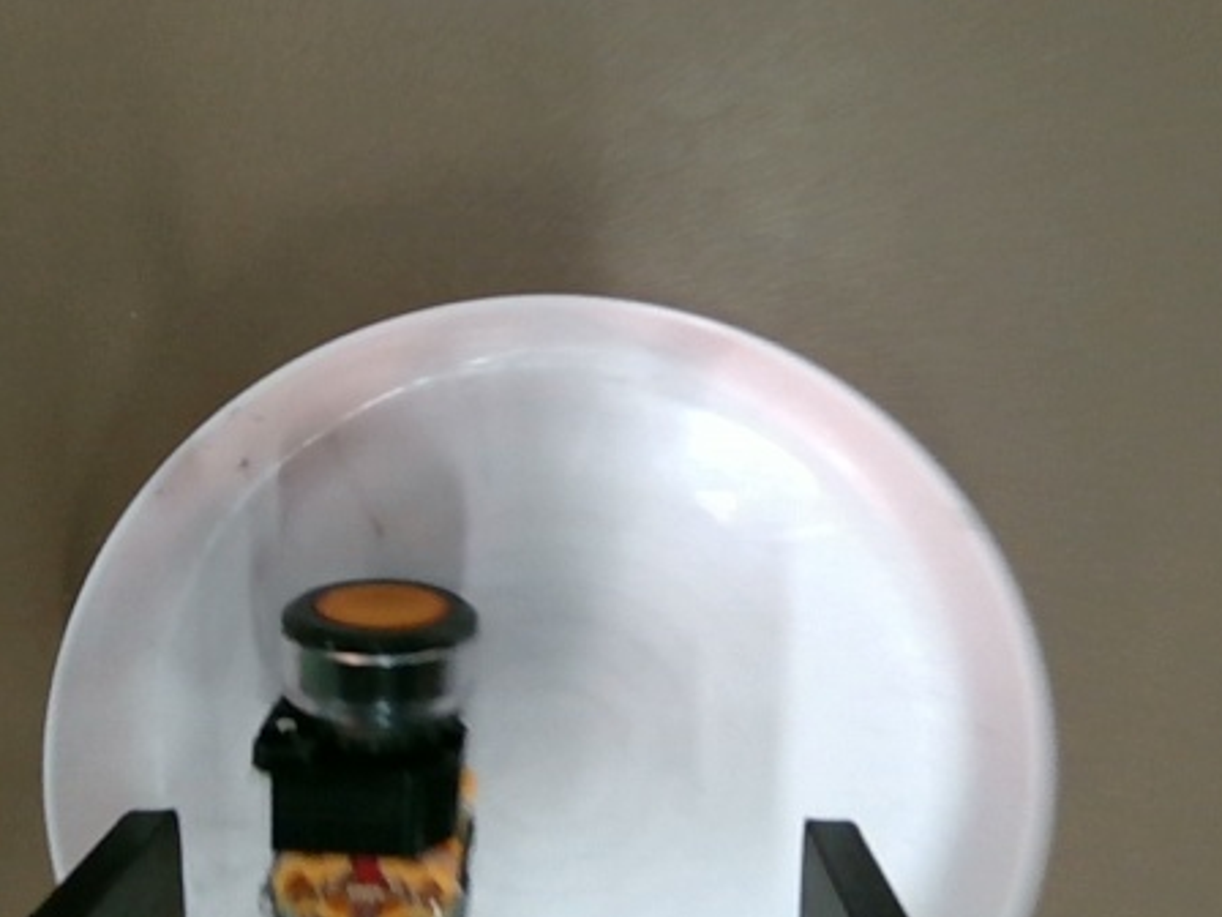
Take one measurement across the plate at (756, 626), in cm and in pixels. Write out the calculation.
True size ≈ 18.2 cm
Edge pixels: (50, 704), (1048, 704)
Apparent size = 1048 - 50 = 998 px
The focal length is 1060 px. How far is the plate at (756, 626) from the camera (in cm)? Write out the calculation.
Depth = focal length × true size / apparent size = 1060 × 18.2 / 998 = 19.3 cm
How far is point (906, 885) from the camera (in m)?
0.207
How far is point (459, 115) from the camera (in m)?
0.190
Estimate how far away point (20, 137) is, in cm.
18.8
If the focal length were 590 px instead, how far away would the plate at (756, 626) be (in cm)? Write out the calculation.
Depth = focal length × true size / apparent size = 590 × 18.2 / 998 = 10.8 cm
